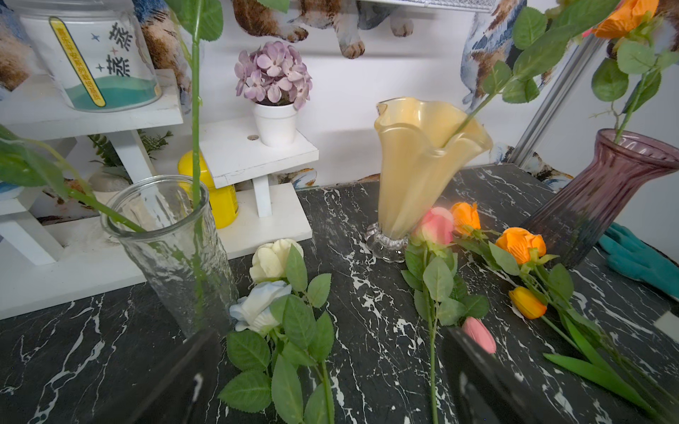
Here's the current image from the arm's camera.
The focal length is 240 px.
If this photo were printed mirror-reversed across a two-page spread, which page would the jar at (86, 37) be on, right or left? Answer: right
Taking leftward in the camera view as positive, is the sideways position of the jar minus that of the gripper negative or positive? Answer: positive
